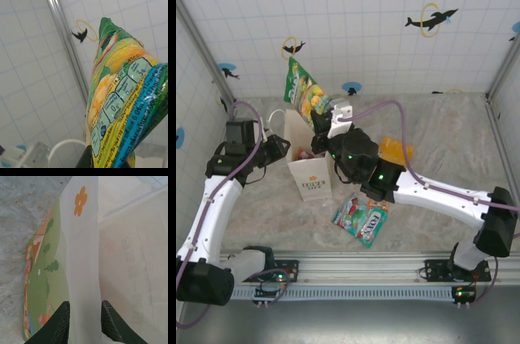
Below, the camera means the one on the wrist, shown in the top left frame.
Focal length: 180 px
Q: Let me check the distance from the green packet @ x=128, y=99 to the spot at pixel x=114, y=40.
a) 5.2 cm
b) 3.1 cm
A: a
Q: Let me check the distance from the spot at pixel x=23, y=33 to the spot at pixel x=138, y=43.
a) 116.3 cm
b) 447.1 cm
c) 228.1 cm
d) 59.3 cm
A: d
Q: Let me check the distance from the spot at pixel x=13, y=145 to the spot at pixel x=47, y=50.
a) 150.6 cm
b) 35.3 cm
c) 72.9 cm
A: b
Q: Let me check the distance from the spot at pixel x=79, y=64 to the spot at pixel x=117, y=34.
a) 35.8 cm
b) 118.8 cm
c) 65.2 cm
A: c
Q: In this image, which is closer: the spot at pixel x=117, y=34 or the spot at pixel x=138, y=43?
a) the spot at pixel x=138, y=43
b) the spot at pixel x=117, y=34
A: a
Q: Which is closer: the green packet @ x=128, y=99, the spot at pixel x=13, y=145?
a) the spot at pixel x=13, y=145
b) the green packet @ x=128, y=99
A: b
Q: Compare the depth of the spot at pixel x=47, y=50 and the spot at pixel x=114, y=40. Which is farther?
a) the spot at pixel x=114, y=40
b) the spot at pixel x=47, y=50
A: b
